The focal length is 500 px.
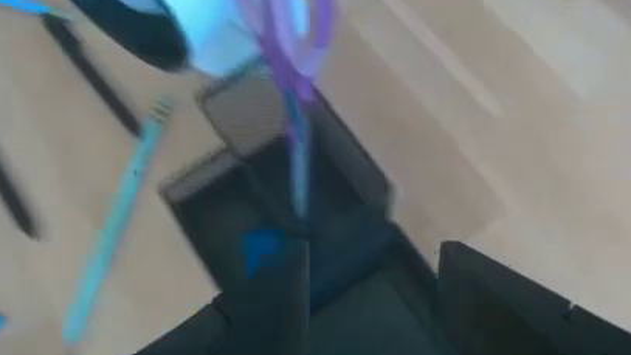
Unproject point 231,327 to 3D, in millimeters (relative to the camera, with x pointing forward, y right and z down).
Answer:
(67, -11, 20)

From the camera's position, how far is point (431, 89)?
0.356m

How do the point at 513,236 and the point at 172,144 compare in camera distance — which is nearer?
the point at 513,236

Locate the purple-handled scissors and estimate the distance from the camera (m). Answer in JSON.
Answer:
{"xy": [281, 0], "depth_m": 0.242}

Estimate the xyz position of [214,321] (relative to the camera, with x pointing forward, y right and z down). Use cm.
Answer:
(6.8, -1.4, 2.0)

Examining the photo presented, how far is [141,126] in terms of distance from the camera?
0.370 metres

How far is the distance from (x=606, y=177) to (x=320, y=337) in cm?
21.2

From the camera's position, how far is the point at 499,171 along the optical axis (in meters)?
0.329

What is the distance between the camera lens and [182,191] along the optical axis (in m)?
0.345

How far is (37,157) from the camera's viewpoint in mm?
371

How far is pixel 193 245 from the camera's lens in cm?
32.3

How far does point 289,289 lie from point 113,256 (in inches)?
11.40

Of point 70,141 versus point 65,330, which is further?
point 70,141

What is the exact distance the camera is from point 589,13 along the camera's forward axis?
14.38 inches

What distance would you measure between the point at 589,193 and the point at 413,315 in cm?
14.1

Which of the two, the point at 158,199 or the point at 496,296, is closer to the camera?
the point at 496,296

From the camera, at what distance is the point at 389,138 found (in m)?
0.346

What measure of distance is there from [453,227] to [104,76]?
0.281 metres
